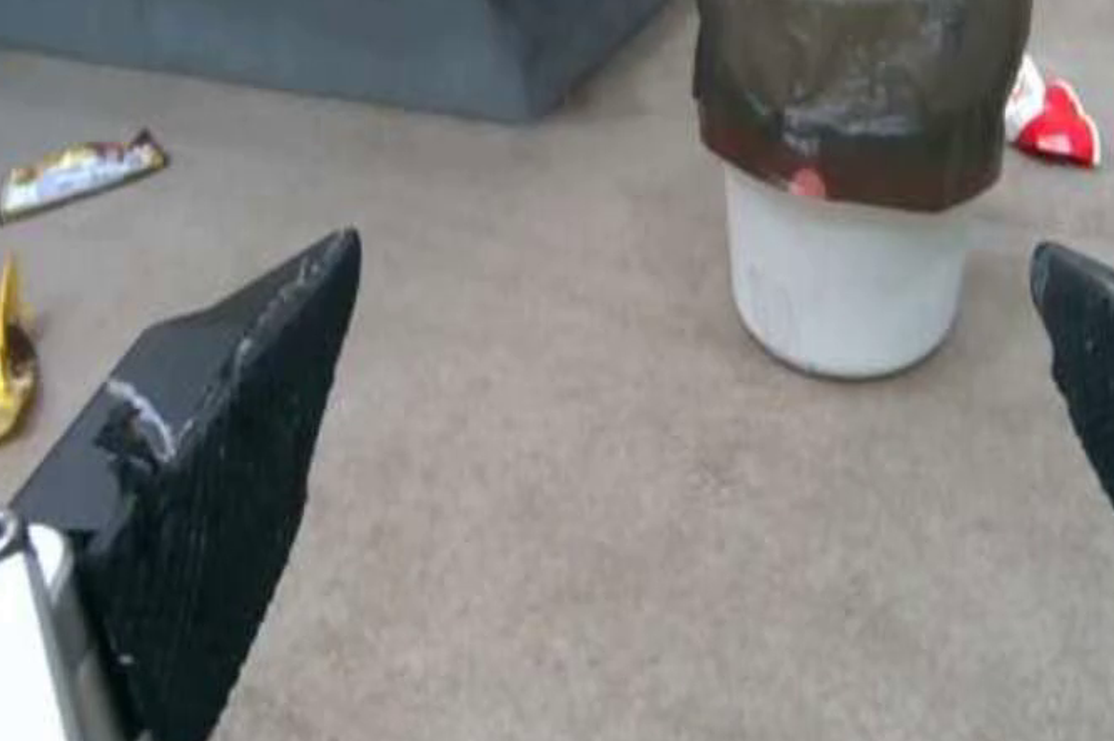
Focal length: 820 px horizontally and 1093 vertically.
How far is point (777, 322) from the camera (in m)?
0.694
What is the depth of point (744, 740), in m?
0.464
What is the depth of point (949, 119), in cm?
55.7
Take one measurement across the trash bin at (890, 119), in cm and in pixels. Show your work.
Actual span ≈ 22.5 cm
Edges: (696, 99), (1002, 132)
Span in pixels = √((1002 - 696)² + (132 - 99)²) = 308 px
